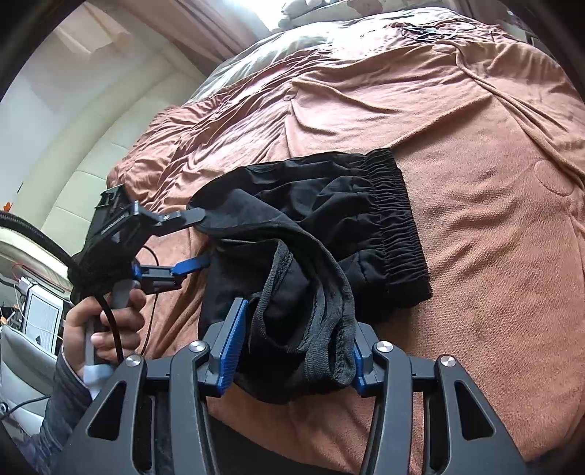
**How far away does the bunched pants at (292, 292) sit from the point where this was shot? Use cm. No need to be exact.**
about 12 cm

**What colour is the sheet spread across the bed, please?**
Dusty pink

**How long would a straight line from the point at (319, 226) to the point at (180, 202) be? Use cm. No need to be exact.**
about 40 cm

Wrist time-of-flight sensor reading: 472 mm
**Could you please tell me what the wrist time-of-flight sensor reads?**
472 mm

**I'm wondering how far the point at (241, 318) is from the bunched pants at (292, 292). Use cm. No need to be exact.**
about 3 cm

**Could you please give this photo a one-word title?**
Laundry

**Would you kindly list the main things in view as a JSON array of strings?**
["dark crumpled garment", "pink bedsheet", "black and blue gripper", "hand holding a device", "black cable"]

